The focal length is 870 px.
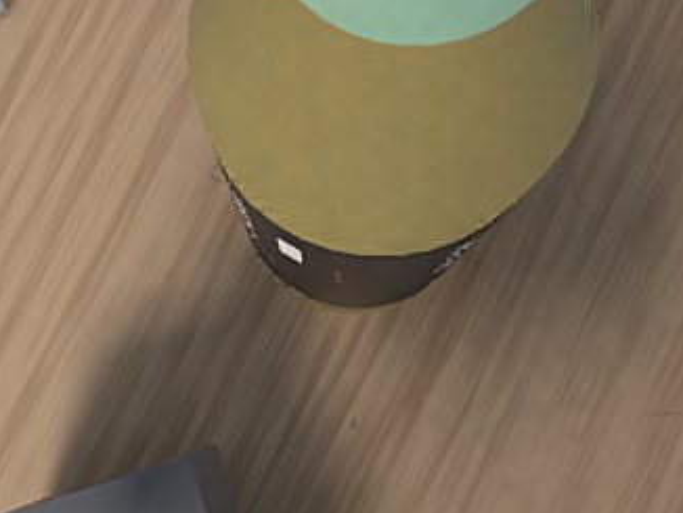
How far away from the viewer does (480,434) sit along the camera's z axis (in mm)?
213

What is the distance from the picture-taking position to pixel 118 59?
0.226m

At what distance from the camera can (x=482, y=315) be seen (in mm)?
218

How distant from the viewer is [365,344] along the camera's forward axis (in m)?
0.216

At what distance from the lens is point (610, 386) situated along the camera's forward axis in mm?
216

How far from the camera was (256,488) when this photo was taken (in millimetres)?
210

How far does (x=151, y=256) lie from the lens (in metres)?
0.218

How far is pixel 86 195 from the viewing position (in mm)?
220
